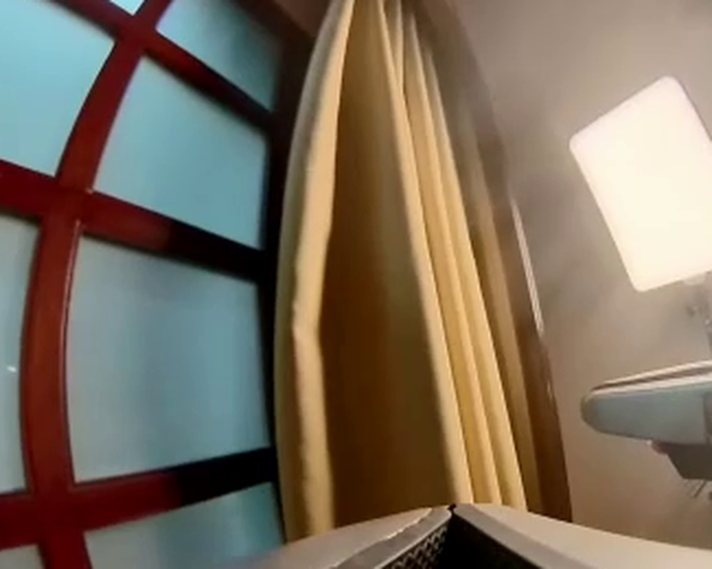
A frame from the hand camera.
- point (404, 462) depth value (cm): 31.2
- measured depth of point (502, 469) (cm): 48.2
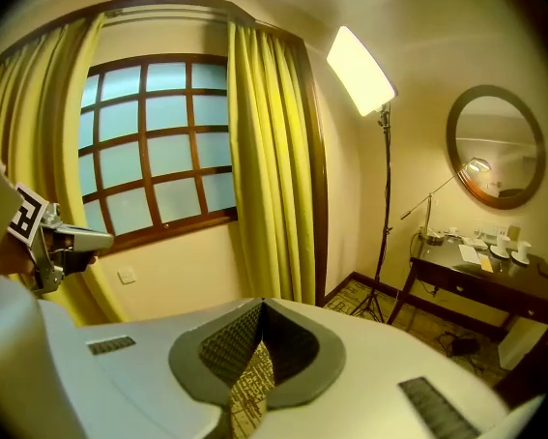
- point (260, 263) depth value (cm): 90.3
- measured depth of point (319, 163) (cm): 90.0
